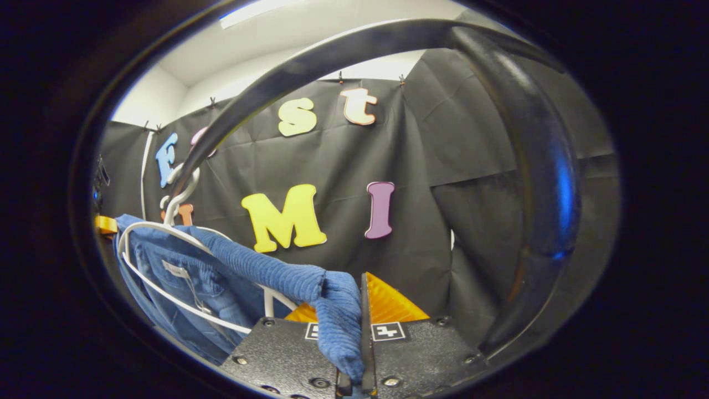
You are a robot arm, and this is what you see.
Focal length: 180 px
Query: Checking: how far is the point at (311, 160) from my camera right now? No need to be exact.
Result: ~29 in
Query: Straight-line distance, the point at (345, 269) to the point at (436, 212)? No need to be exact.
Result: ~21 in
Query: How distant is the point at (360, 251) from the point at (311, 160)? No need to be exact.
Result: ~20 in
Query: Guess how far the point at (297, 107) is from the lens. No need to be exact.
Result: ~30 in
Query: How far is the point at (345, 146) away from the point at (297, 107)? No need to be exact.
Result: ~15 in
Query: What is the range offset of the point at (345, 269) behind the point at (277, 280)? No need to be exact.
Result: ~25 in
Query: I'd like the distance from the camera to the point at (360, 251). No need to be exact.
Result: ~30 in
